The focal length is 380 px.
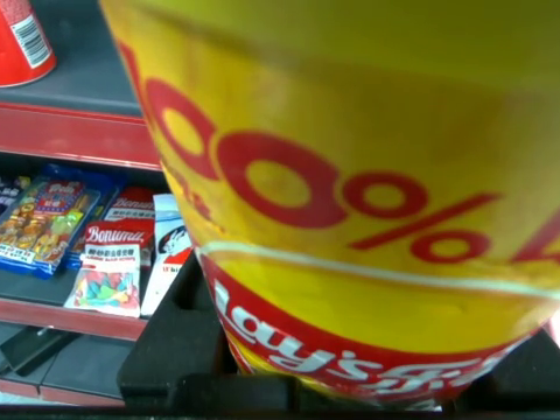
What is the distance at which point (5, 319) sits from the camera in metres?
0.69

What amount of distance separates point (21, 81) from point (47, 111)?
38 millimetres

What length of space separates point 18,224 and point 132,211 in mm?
204

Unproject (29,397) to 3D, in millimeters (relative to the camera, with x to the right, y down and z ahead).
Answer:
(-619, 464, 970)

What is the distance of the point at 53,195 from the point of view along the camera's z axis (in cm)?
76.9

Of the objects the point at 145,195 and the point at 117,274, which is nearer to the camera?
the point at 117,274

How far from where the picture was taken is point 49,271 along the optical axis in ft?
2.21

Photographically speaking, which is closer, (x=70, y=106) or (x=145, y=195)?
(x=70, y=106)

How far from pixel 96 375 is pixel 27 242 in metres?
0.45

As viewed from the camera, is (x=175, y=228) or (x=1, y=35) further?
(x=175, y=228)

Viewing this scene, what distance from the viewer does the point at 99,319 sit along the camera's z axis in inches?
25.68

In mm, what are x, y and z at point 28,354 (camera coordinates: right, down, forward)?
(-627, 360, 978)

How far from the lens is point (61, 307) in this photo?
65.8 centimetres

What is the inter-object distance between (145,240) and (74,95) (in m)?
0.41

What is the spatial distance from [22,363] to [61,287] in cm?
45.7

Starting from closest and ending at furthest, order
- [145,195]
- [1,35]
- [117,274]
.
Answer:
1. [1,35]
2. [117,274]
3. [145,195]

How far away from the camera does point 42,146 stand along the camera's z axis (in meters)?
0.32

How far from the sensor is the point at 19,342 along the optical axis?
99.5 cm

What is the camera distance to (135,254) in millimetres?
673

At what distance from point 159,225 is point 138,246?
0.169ft

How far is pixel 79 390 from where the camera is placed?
964 millimetres

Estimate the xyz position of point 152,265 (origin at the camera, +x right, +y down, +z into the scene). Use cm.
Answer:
(-22.4, 9.8, 68.2)

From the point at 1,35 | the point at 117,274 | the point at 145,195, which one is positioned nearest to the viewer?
the point at 1,35
